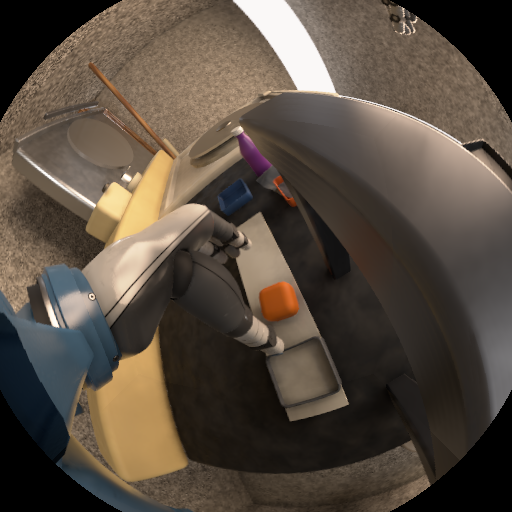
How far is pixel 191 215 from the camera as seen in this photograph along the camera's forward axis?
0.418 feet

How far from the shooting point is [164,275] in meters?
0.081

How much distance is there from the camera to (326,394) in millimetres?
186

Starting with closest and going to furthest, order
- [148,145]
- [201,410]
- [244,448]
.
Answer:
[244,448] → [201,410] → [148,145]

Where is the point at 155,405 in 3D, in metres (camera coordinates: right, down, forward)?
(-0.276, 0.411, 0.294)

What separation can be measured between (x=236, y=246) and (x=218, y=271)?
143 mm

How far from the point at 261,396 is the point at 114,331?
0.313 metres

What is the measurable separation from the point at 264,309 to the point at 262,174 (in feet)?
1.323

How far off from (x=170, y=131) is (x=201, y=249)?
2.774m

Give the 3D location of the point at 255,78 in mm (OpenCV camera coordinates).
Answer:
(-7, -2609, 1604)

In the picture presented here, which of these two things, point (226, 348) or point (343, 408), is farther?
point (226, 348)

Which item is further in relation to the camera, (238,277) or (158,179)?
(158,179)

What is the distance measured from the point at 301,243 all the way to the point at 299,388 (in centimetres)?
27.5

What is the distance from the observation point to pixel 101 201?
20.04 inches

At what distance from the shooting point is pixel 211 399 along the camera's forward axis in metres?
0.293

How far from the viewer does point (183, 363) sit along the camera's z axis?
0.375 meters

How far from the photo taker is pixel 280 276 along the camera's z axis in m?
0.322

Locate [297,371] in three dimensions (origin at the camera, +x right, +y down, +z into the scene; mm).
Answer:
(66, 184, 230)

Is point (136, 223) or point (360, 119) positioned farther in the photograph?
point (136, 223)

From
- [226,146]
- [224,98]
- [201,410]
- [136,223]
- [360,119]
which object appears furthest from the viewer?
[224,98]

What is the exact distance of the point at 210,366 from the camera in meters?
0.334

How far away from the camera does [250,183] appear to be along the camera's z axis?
54.2 centimetres

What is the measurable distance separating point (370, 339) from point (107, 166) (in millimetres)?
1241
